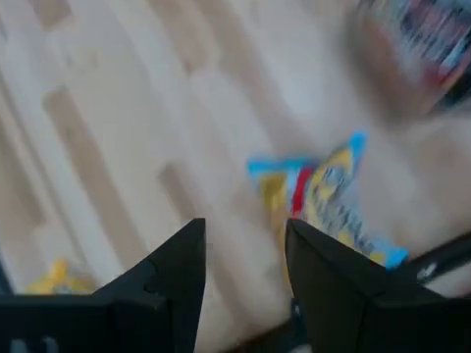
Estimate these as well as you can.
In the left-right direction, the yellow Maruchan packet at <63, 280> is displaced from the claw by 7.6 inches left.
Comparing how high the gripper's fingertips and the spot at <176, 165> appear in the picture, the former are lower.
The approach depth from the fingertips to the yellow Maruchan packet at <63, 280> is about 8.3 inches.
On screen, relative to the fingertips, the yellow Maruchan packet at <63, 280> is lower.
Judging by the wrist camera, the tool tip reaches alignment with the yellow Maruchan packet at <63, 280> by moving down.
